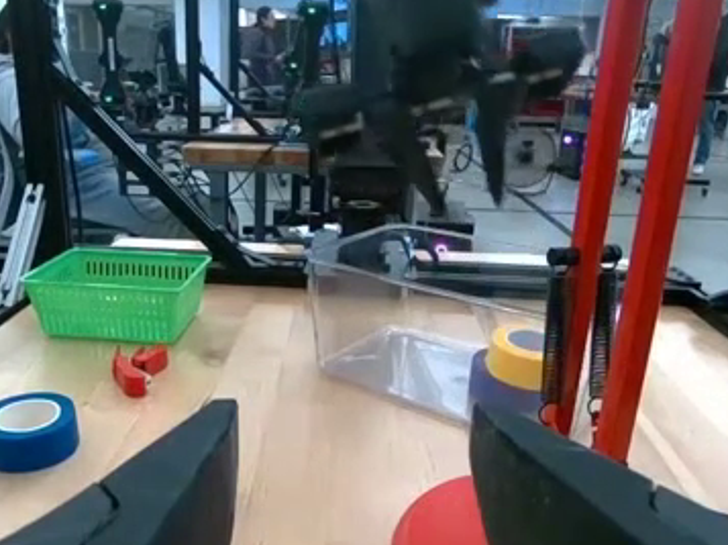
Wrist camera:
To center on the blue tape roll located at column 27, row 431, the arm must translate left.
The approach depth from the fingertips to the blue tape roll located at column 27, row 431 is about 0.263 m.
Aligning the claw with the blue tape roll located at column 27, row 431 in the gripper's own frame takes 0.180 m left and 0.155 m down.
